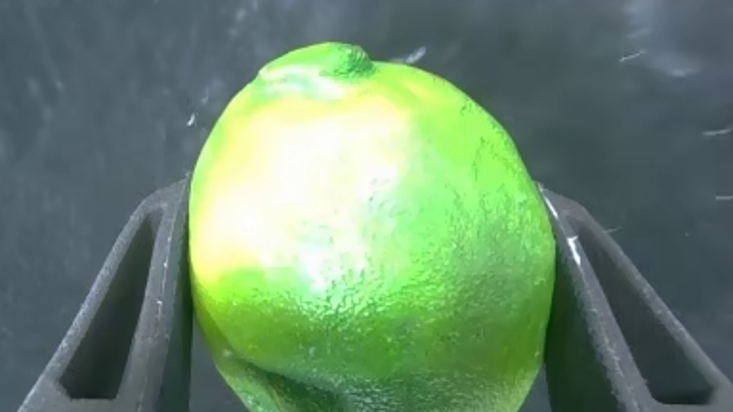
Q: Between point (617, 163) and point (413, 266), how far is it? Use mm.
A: 90
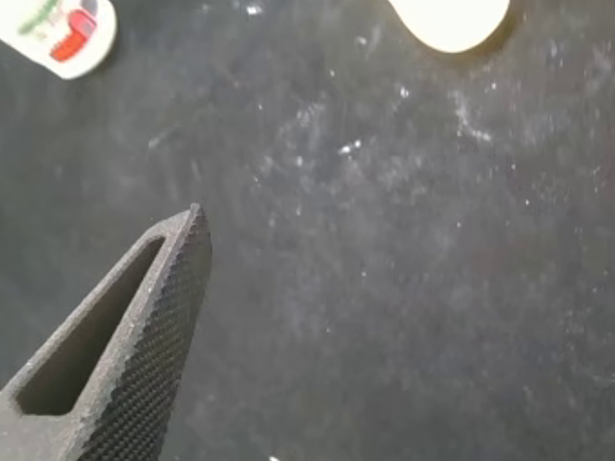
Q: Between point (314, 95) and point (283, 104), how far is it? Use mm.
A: 17
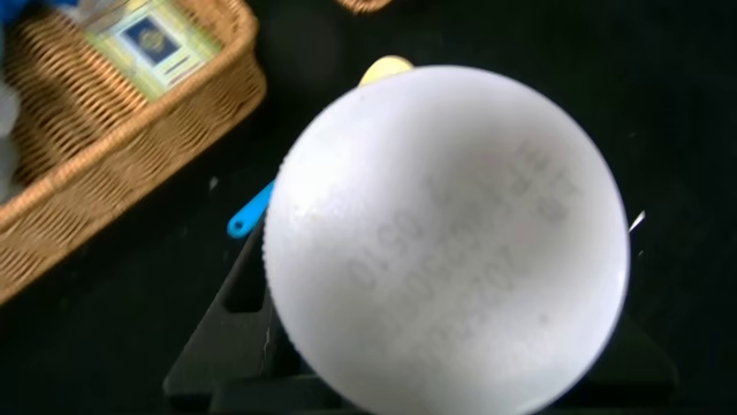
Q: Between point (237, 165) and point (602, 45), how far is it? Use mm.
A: 331
